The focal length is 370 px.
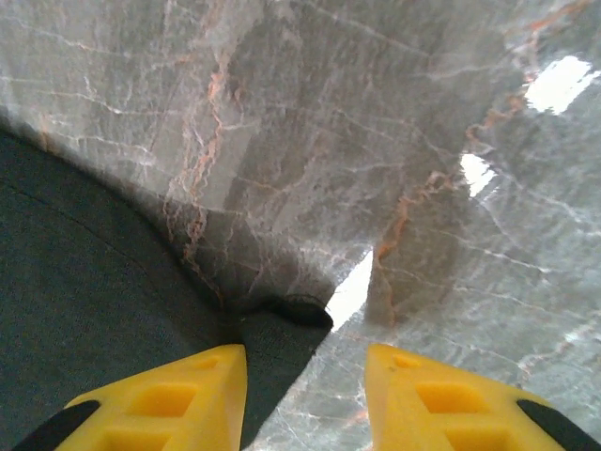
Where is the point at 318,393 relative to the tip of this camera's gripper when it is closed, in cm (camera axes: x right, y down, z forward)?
(0.4, 1.9, 2.4)

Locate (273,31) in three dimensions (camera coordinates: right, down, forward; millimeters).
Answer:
(-6, -36, 68)

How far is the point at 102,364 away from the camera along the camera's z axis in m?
0.113

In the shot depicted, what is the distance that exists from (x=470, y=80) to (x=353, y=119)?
0.023m

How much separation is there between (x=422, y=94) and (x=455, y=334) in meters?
0.063

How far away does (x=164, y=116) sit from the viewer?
0.079 metres

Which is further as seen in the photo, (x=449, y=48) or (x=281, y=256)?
(x=281, y=256)

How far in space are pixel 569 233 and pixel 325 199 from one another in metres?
0.054

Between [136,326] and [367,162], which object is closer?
[367,162]

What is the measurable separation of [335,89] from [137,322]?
3.21 inches

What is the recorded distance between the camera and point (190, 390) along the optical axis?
70mm

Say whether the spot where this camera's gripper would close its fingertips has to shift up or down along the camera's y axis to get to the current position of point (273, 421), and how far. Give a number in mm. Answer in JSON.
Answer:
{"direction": "down", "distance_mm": 35}

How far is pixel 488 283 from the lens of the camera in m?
0.088

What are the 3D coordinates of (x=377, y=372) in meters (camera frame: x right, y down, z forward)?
(0.016, 0.032, 0.078)

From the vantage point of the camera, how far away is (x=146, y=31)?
0.071 metres

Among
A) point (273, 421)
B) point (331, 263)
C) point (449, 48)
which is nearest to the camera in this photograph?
point (449, 48)

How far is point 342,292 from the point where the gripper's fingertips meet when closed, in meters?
0.020

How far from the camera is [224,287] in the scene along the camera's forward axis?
10.1 centimetres

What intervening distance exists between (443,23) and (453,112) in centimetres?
1.6

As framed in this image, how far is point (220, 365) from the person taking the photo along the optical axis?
0.077 m

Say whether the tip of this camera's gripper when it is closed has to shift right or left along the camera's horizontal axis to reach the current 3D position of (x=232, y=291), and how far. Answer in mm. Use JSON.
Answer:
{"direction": "left", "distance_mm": 20}

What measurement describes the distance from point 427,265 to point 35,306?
109mm

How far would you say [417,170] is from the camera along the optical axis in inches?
3.05

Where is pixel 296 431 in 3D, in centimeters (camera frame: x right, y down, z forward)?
(-0.3, 7.4, 12.9)

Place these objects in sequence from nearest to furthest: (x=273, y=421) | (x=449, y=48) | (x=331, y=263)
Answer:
1. (x=449, y=48)
2. (x=331, y=263)
3. (x=273, y=421)

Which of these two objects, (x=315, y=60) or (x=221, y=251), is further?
(x=221, y=251)

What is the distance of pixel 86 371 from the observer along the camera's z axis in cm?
11.5
